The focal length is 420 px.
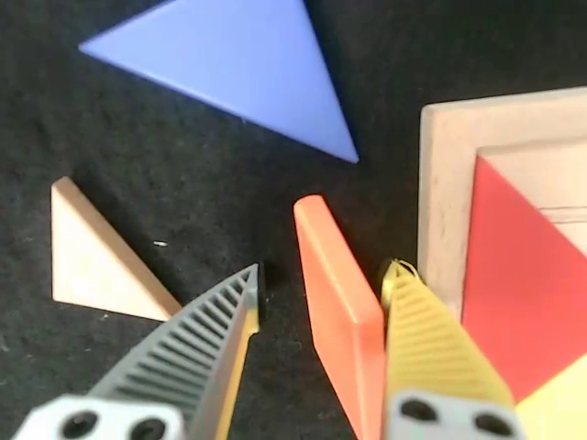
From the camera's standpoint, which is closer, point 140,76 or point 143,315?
point 140,76

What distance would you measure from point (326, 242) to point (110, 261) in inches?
2.28

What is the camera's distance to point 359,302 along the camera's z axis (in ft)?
0.319

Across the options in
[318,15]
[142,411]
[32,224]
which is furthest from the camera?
[32,224]

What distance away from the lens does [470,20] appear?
0.307 ft

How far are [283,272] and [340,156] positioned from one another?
0.126 ft

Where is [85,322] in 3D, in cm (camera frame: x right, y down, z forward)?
(-6.1, 3.3, 12.8)

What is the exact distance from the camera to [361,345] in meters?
0.097

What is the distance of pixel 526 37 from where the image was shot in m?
0.095

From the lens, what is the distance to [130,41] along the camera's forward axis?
0.091m

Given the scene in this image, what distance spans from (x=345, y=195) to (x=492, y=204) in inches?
1.39

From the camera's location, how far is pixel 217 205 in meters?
0.112

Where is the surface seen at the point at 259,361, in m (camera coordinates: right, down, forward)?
(-0.008, 0.047, 0.134)

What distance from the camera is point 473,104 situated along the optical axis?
0.095m

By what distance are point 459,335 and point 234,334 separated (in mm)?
51

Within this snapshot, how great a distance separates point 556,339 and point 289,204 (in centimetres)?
8.4

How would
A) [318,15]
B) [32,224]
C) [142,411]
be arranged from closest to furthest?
[142,411], [318,15], [32,224]

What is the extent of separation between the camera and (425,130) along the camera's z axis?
101 millimetres

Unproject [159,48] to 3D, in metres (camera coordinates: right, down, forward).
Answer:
(-0.027, -0.036, 0.091)

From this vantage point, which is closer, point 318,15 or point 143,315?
point 318,15

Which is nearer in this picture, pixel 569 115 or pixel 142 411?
pixel 142 411

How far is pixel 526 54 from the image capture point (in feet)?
0.316

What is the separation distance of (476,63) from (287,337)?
92 mm
